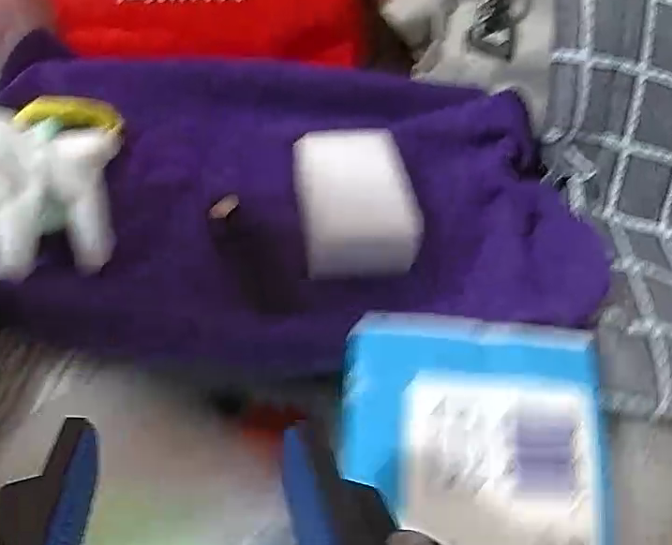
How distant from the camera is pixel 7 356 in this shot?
0.242 m

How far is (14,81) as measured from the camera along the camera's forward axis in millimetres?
355

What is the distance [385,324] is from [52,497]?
0.444 feet

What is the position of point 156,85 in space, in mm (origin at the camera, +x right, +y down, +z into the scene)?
(-117, -129, 366)

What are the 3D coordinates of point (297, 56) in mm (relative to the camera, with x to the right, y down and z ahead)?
(-21, -145, 371)

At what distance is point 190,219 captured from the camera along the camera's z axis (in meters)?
0.305

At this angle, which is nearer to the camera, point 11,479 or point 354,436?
point 354,436

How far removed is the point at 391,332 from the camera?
19.4 centimetres

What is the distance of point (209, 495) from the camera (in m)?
0.207

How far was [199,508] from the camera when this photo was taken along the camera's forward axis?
201 mm

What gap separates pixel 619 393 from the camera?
0.727 feet

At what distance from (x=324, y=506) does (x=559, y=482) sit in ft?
0.354

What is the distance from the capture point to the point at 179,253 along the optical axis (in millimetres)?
287

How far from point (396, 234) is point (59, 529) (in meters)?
0.213

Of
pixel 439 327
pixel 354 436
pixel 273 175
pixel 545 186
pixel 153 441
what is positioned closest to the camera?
pixel 354 436

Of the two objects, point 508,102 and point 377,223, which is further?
point 508,102

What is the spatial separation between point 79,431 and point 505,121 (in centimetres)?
27.2

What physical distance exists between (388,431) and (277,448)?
0.233 feet

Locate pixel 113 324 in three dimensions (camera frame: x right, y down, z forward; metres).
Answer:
(-0.090, 0.021, 0.223)

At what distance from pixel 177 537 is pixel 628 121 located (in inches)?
11.68

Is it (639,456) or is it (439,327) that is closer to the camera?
(439,327)

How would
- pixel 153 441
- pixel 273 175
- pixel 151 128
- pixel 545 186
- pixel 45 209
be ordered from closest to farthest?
pixel 153 441 → pixel 45 209 → pixel 545 186 → pixel 273 175 → pixel 151 128

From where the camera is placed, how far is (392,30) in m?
0.395
